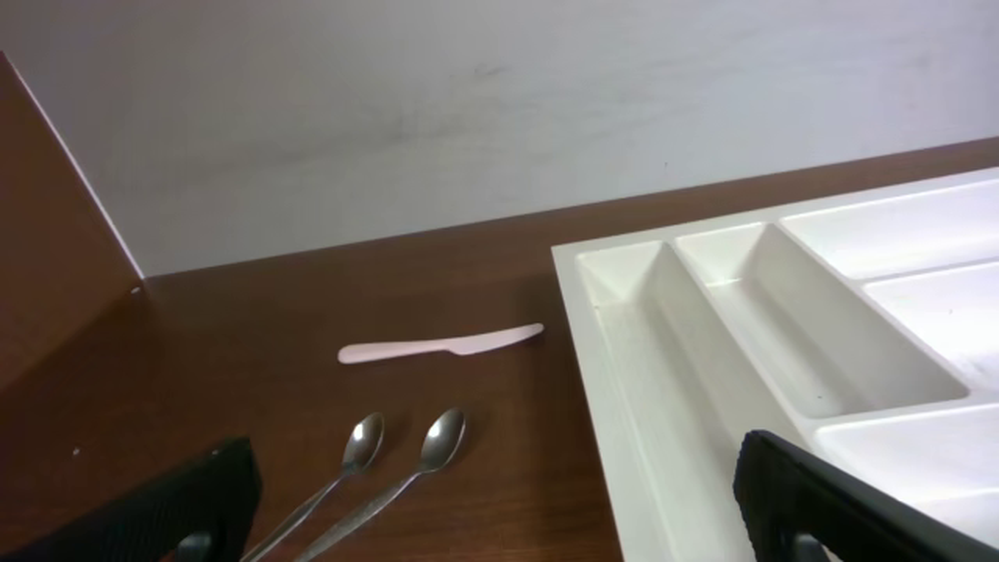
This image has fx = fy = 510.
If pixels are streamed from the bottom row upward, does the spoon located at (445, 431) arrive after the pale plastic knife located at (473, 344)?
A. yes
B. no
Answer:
B
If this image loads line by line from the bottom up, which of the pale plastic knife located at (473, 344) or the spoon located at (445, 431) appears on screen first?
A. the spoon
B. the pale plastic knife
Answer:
A
